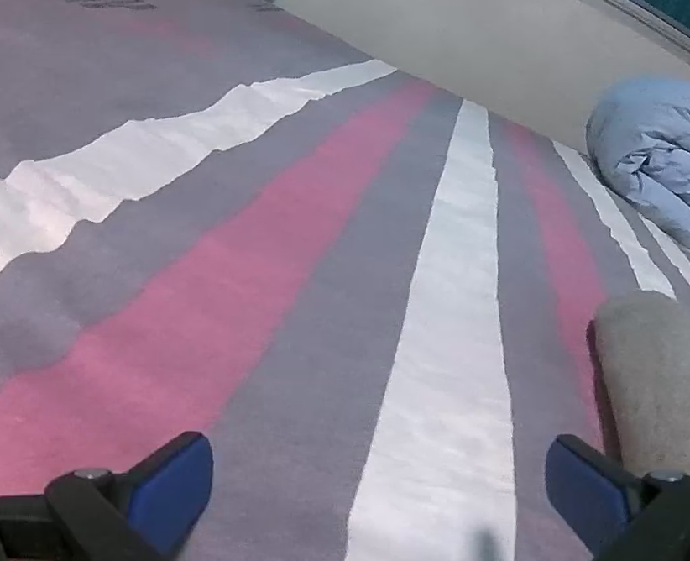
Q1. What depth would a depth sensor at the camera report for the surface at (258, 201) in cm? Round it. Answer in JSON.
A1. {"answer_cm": 35}

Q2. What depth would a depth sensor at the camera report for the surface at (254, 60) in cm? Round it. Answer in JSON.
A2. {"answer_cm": 69}

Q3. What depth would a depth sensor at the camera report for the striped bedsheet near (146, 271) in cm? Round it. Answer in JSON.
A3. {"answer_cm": 25}

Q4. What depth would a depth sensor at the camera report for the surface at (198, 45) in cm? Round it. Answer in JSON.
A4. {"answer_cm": 65}

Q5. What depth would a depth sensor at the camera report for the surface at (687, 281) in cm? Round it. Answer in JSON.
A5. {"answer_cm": 64}

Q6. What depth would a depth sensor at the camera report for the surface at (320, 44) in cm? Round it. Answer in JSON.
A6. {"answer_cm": 104}

